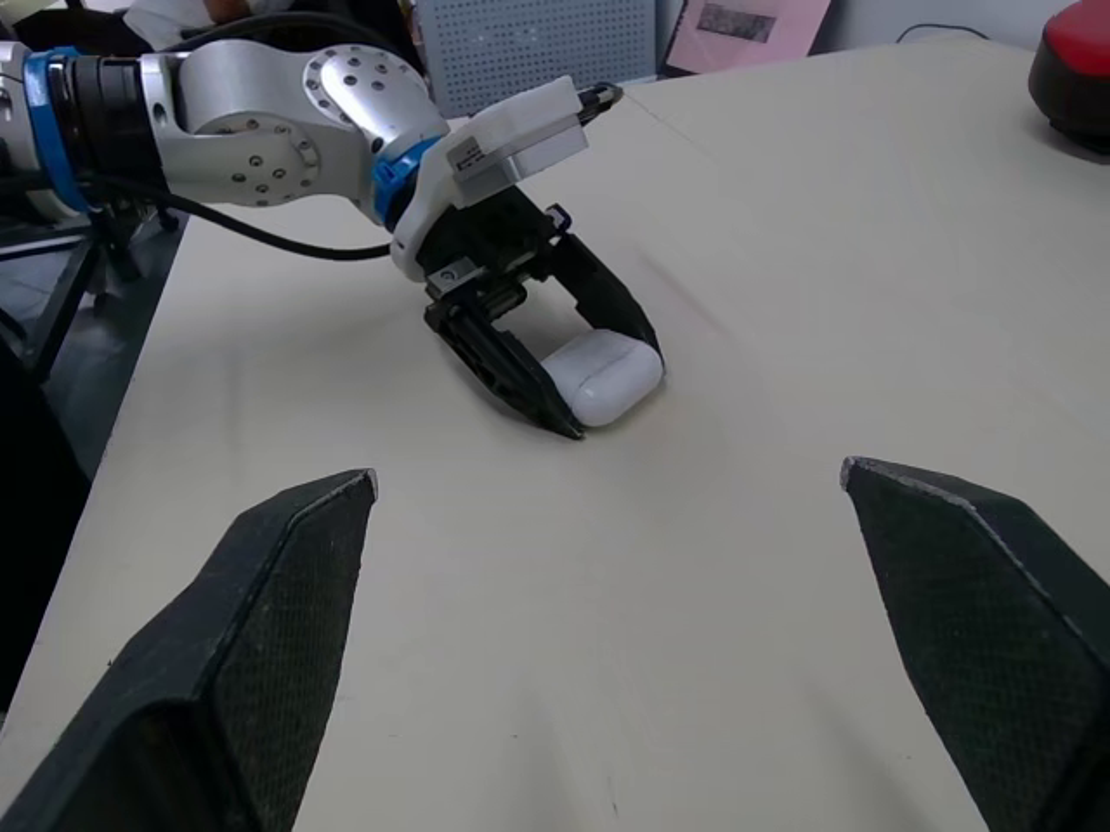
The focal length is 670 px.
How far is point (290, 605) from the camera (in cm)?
7.1
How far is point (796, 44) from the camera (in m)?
1.015
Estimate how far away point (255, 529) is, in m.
0.074
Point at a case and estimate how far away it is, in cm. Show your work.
Location: (607, 373)
Edges: (563, 400), (646, 345)
Size in the image = √((646 - 563)² + (400 - 345)²) = 100 px
Real size ≈ 4.9 cm
Distance = focal length · real size / size in the image = 670 · 4.9 / 100 = 32.8 cm
